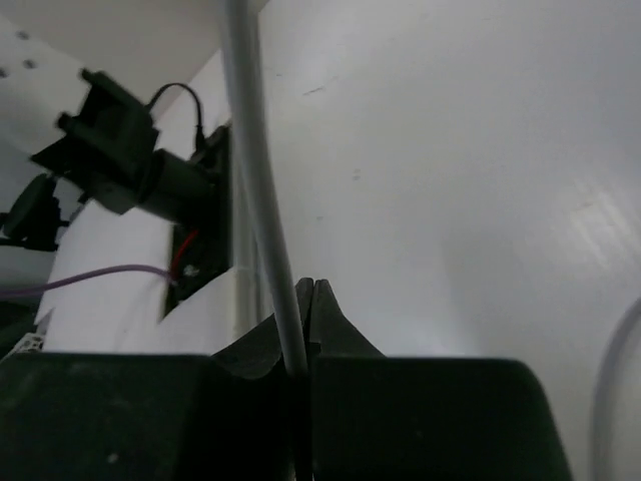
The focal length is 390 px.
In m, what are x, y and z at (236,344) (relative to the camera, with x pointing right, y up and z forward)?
(-0.020, -0.023, 0.086)

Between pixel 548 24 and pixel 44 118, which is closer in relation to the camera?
pixel 548 24

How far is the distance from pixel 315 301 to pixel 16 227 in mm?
1803

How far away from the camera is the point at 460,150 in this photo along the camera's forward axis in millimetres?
223

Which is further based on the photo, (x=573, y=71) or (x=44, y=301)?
(x=44, y=301)

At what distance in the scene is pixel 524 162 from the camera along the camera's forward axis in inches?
7.64

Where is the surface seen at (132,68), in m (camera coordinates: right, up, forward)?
(-0.292, 0.251, 0.578)

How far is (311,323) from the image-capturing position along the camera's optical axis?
0.099 meters

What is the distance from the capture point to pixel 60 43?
0.536m

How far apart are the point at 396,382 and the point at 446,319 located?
6.64 inches

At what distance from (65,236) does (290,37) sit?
2.294ft

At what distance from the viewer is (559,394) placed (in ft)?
0.486

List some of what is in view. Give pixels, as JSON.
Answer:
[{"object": "cable", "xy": [258, 180]}]

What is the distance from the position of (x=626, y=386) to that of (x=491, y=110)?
14.9 centimetres

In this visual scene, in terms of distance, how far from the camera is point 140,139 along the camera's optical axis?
320 mm

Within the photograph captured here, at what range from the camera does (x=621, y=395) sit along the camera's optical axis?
0.136 m

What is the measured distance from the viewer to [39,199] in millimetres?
1525

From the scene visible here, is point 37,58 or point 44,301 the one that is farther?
point 44,301
